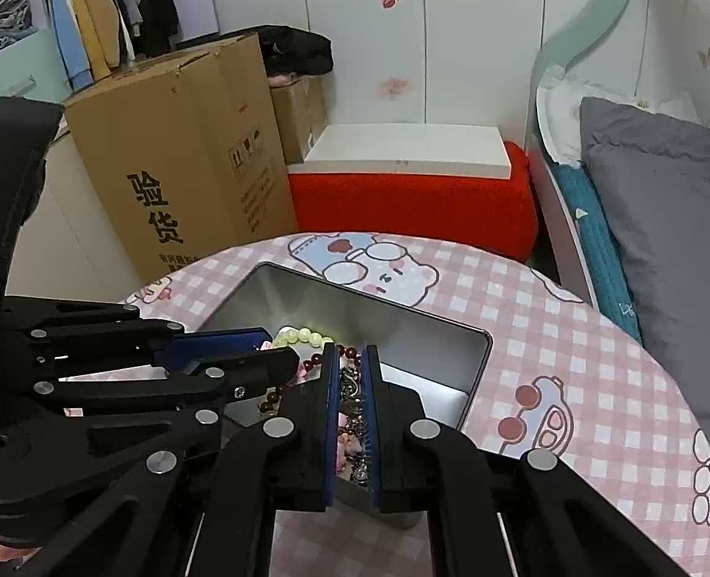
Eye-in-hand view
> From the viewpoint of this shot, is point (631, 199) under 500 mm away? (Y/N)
N
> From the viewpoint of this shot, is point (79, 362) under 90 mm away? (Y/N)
N
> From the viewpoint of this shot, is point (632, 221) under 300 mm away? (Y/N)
N
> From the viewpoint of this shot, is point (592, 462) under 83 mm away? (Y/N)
N
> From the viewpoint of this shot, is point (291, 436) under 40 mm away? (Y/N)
N
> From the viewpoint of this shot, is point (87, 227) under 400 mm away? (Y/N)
N
